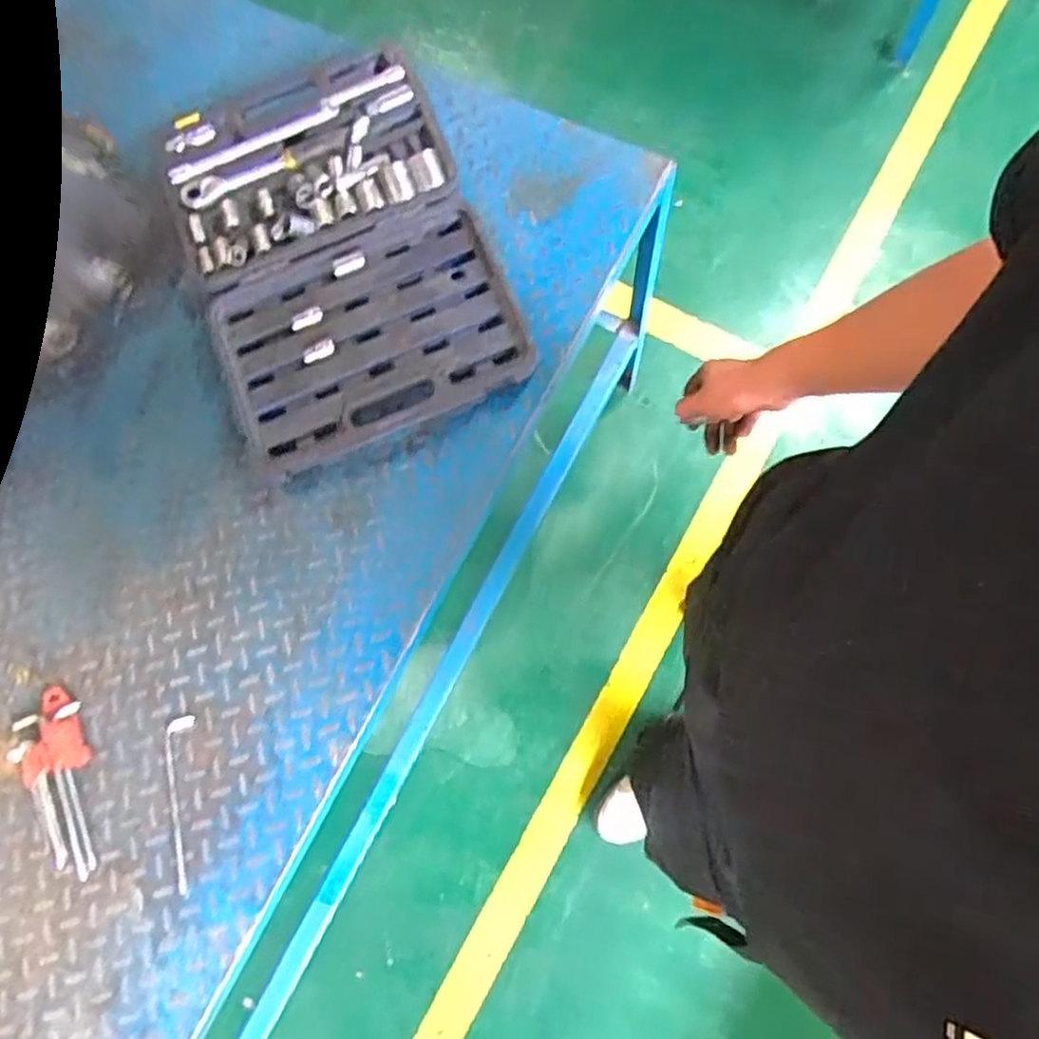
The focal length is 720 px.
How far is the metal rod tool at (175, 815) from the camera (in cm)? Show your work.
Edge pixels: (188, 713), (178, 894)
True size across the line of sight ~ 21.0 cm
Apparent size = sqrt((188 - 178)**2 + (894 - 713)**2) = 181 px
Depth = focal length * true size / apparent size = 720 * 21.0 / 181 = 83.5 cm
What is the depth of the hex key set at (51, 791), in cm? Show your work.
Edge pixels: (40, 694), (87, 880)
True size across the line of sight ~ 22.4 cm
Apparent size = sqrt((87 - 40)**2 + (880 - 694)**2) = 192 px
Depth = focal length * true size / apparent size = 720 * 22.4 / 192 = 84.0 cm
